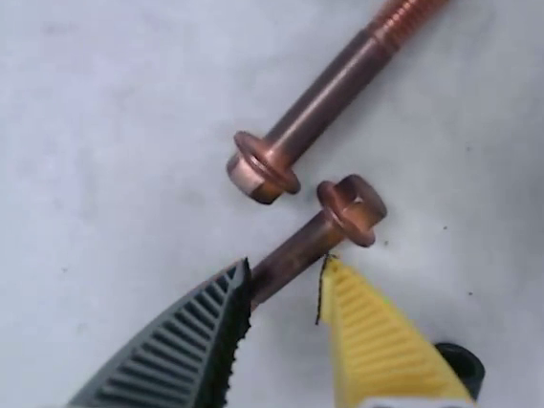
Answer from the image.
**Between pixel [331, 110] and the held bolt at [344, 219], what's the distance? A rough figure will do. Say it as you would aloud.**
three centimetres

**What distance separates pixel [321, 193] from the camera? A rough figure will do. Say it as you would aloud.**
twelve centimetres

**how about the held bolt at [344, 219], is it farther than 19 centimetres from the camera
Yes or no?**
no

**Tell me if pixel [331, 110] is beyond 6 centimetres from the camera. Yes or no?**
yes

**Check which of pixel [435, 321] and pixel [486, 115] is farther from the camera.**
pixel [435, 321]

**I'm trying to figure out how much farther back pixel [293, 347] is than pixel [364, 33]. Any idea? A rough figure will do. Say it as you would aloud.**
four centimetres

**Could you estimate how far pixel [162, 100] is from the camera? A rough figure will do. Say it as you would aloud.**
twelve centimetres

